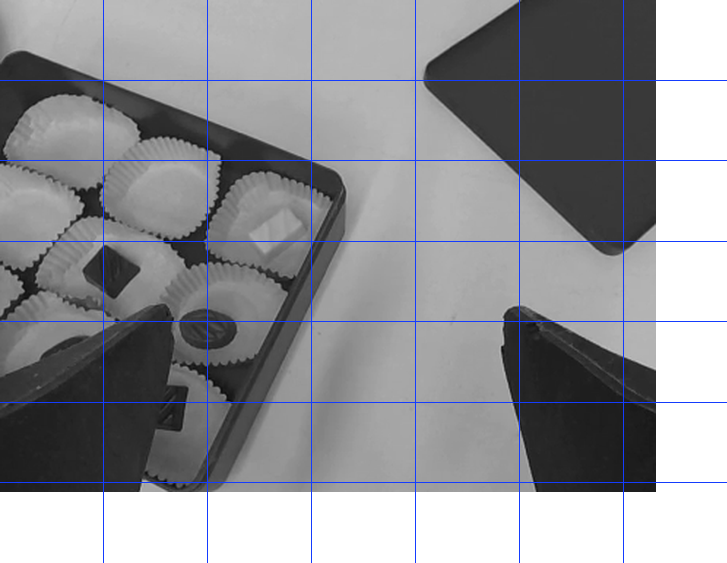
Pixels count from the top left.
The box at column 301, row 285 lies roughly 17.5 cm from the fingertips.
